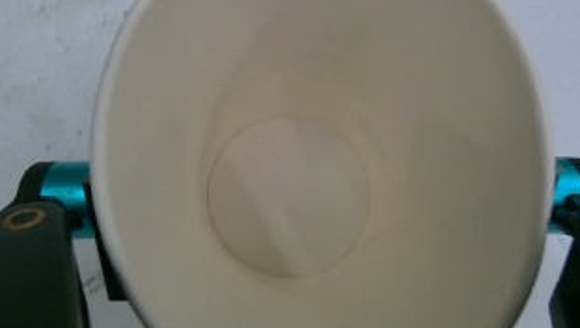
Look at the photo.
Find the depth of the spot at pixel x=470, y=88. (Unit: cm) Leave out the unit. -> 8.2
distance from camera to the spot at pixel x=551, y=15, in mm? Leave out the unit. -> 161
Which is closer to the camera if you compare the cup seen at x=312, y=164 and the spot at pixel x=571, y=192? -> spot at pixel x=571, y=192
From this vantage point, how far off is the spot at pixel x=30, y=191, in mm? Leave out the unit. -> 73
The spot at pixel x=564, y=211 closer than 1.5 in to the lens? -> No.
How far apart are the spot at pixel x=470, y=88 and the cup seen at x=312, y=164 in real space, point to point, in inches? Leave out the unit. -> 1.7
